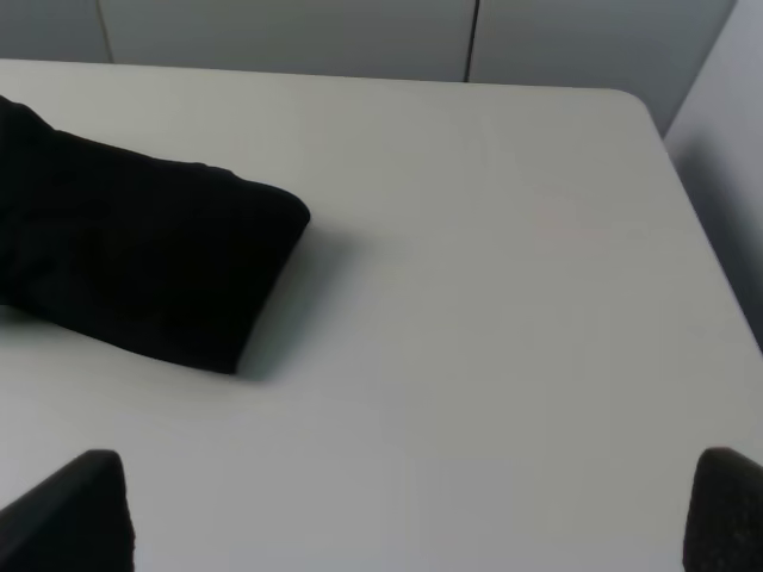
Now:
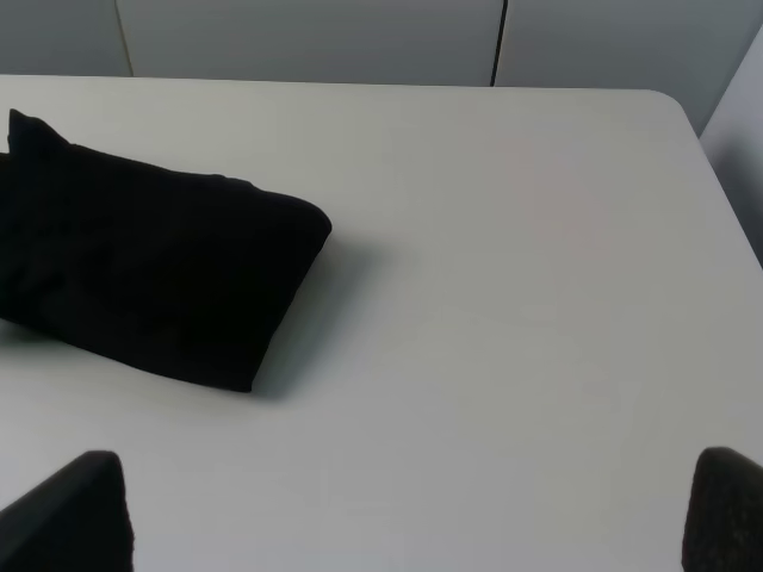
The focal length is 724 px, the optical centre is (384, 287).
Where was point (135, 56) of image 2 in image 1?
[117, 42]
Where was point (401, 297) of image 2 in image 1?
[377, 285]
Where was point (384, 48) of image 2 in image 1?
[363, 41]
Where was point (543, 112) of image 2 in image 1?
[514, 109]
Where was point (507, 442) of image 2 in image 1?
[474, 422]
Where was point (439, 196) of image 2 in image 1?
[414, 188]
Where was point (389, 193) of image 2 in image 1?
[366, 185]
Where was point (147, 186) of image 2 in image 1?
[132, 174]
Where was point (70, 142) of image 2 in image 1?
[55, 128]
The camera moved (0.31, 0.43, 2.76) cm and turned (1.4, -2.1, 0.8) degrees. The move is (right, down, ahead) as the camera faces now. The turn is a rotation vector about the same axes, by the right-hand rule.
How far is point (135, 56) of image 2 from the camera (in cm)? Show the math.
Match in image 1: (117, 42)
Lens distortion: small
With the camera's turn undone = (117, 42) rotated by (-1.4, 2.1, -0.8) degrees = (146, 68)
Shift in y = 68 - 56 = 12 px
Pixels from centre = 68 - 287 = -219 px
Depth = (focal length * move down - pixels from centre * move ahead) / shift = (724 * 0.43 - (-219) * 2.76) / 12 = (311.32 - (-604.44)) / 12 = 915.76 / 12 = 76.3 cm
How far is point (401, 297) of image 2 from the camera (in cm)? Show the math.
Match in image 1: (377, 285)
Lens distortion: small
With the camera's turn undone = (377, 285) rotated by (-1.4, 2.1, -0.8) degrees = (404, 303)
Shift in y = 303 - 297 = 6 px, too small to triangulate
Depth ~ 49.5 cm
